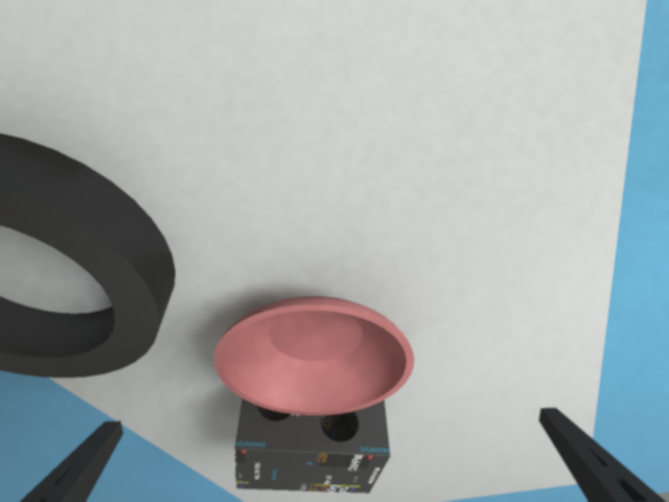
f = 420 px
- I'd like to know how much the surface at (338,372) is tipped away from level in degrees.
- 34°
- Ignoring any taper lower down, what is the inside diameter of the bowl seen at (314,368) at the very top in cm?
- 8 cm
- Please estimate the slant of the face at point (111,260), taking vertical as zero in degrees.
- 90°
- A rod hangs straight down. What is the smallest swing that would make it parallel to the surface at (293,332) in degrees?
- 90°
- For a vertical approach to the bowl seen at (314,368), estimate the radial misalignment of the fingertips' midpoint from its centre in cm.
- 6 cm
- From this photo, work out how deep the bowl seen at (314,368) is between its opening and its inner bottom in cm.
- 2 cm
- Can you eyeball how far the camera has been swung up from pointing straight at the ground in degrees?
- 43°
